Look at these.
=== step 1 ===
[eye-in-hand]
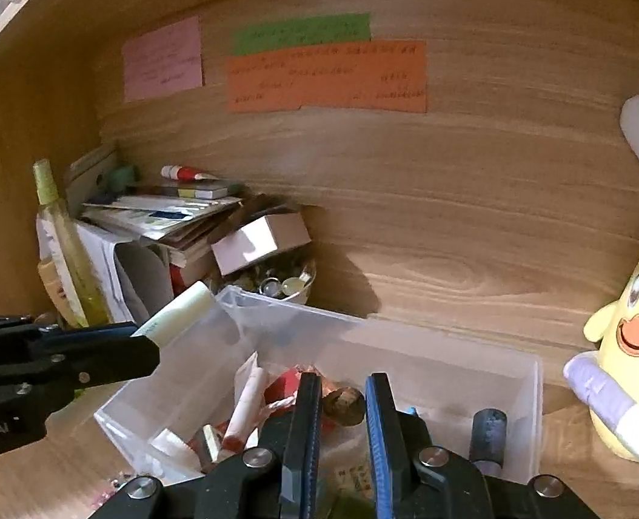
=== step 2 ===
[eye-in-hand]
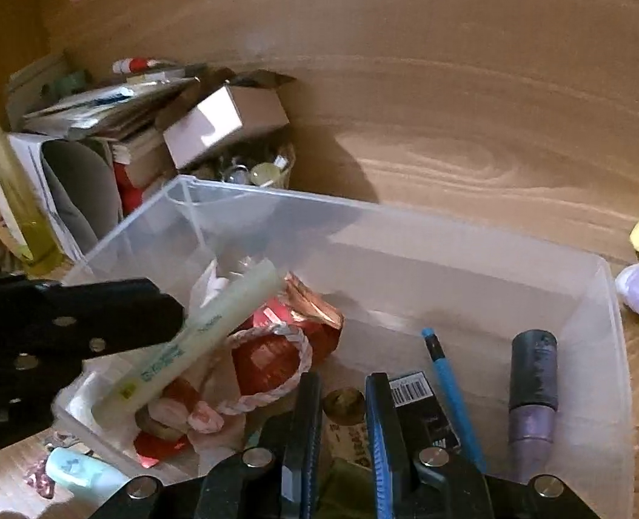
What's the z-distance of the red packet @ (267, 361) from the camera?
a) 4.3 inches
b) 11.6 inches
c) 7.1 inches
c

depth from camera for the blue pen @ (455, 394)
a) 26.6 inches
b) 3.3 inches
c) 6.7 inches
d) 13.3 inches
c

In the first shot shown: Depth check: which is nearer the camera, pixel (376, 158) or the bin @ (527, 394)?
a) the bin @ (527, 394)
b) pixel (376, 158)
a

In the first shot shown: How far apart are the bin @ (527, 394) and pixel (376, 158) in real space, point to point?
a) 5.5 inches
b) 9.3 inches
b

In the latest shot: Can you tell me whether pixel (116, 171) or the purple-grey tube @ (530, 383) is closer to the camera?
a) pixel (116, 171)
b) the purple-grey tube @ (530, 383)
b

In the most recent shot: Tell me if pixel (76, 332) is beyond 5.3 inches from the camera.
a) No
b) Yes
a

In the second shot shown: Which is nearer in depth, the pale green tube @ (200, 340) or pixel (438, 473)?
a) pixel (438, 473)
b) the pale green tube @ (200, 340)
a

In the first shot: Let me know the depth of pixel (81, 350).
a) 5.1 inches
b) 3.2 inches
a

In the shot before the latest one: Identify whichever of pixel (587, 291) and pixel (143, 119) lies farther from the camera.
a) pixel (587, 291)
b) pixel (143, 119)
b

